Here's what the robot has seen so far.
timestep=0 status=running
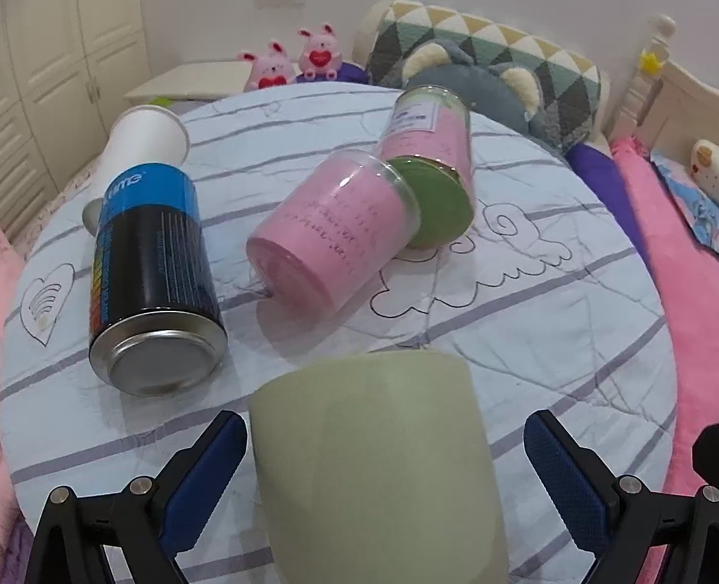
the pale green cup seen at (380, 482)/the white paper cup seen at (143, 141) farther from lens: The white paper cup
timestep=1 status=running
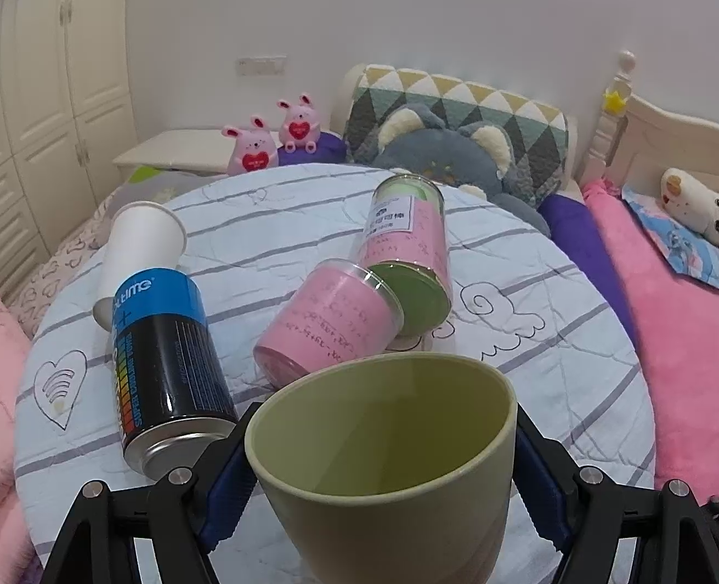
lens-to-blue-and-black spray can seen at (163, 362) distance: 13.6 centimetres
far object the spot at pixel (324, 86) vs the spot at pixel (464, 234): The spot at pixel (324, 86)
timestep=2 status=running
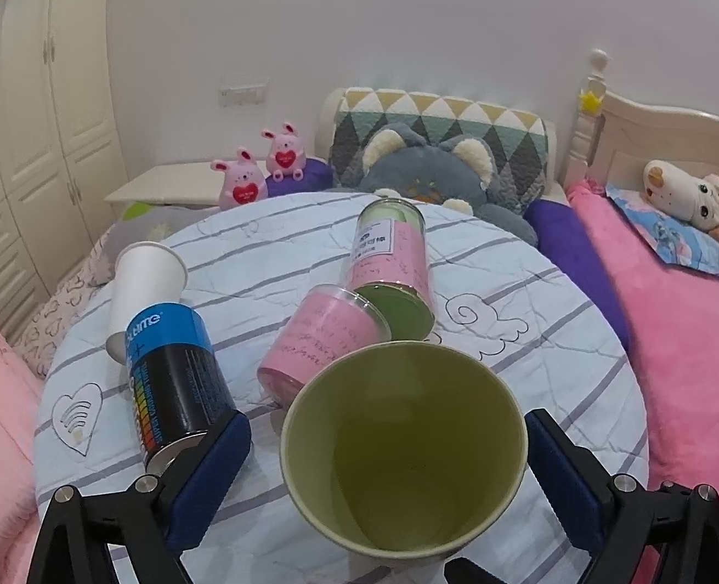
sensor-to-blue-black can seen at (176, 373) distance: 16.1 centimetres
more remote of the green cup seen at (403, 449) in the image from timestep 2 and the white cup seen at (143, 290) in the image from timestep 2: The white cup
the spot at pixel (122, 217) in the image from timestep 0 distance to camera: 12.7 centimetres
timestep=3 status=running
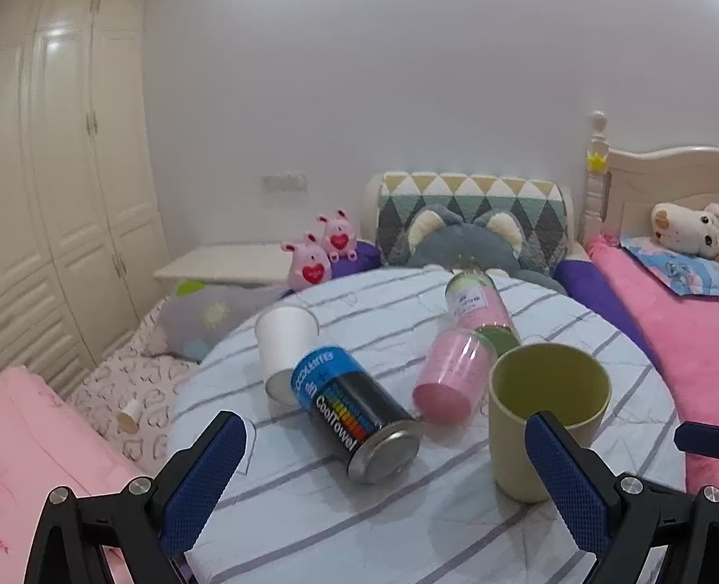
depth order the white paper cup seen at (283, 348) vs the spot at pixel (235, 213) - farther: The spot at pixel (235, 213)
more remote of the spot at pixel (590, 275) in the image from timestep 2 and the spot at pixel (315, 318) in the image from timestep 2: The spot at pixel (590, 275) in the image from timestep 2
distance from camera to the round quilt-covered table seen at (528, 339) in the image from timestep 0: 17.1 centimetres
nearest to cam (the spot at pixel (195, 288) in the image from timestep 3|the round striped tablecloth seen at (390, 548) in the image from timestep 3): The round striped tablecloth seen at (390, 548) in the image from timestep 3
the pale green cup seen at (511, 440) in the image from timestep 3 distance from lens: 16.2 centimetres
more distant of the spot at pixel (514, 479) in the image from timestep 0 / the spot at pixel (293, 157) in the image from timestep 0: The spot at pixel (293, 157) in the image from timestep 0
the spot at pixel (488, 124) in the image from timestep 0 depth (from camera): 34.3 centimetres
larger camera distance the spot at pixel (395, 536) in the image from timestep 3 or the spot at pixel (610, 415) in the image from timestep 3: The spot at pixel (610, 415) in the image from timestep 3
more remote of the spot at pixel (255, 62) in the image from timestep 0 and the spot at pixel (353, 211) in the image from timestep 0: The spot at pixel (255, 62) in the image from timestep 0
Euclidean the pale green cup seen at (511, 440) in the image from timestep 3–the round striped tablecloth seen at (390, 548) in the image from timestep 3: 10.9 centimetres
